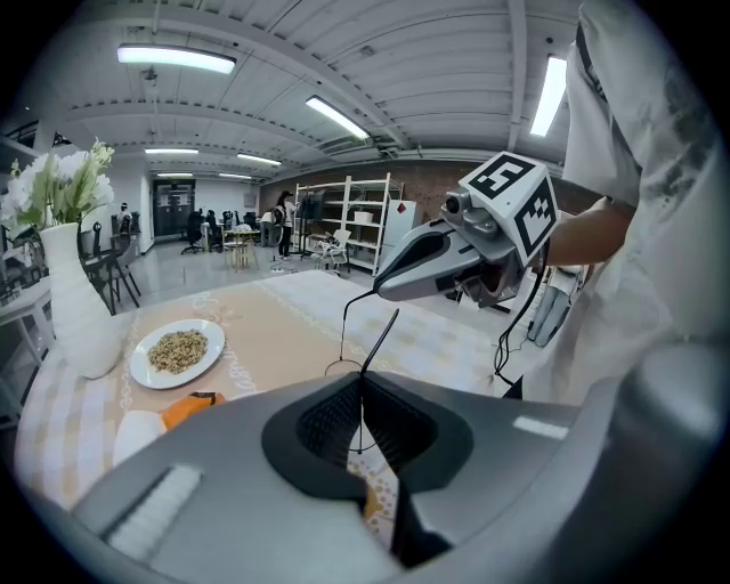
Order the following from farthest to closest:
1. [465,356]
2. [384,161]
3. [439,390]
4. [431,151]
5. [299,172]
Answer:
[299,172], [384,161], [431,151], [465,356], [439,390]

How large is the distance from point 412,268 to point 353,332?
0.190 metres

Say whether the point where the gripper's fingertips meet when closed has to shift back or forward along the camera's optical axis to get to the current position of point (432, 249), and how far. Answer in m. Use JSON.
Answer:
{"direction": "forward", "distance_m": 0.074}

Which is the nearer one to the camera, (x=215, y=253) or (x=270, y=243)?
(x=215, y=253)

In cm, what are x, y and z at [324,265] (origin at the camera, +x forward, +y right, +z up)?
(317.6, -62.2, 42.0)

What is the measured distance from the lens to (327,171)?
430.4 centimetres

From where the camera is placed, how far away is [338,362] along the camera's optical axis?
0.778ft

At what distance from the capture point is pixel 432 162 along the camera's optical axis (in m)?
2.828

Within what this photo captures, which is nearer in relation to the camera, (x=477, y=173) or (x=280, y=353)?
(x=477, y=173)

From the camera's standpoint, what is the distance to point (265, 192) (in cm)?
507.5

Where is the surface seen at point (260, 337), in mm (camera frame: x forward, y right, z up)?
(257, -161, -83)

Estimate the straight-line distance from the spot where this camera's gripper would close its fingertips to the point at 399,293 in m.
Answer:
0.081

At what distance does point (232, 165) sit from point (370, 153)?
4.354 meters

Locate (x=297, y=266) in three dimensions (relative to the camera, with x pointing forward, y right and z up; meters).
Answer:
(3.468, -1.267, 0.443)

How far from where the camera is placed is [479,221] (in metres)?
0.129

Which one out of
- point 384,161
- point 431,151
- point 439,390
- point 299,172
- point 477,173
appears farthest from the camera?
point 299,172

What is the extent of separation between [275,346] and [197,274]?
3441mm

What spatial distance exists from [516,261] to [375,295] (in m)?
0.380

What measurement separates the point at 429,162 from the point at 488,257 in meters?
3.969

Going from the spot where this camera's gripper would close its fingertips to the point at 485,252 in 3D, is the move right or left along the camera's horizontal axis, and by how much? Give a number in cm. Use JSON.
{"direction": "right", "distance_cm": 9.9}

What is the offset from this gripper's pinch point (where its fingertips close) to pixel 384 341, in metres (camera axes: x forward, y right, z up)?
(0.184, 0.041, -0.043)

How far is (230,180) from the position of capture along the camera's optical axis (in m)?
4.282

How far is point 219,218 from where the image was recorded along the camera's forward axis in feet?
14.415

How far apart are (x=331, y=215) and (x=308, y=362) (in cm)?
433.0

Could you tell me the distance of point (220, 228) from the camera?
3.915 metres

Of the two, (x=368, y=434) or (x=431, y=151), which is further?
(x=431, y=151)

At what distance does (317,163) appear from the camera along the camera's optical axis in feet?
13.869
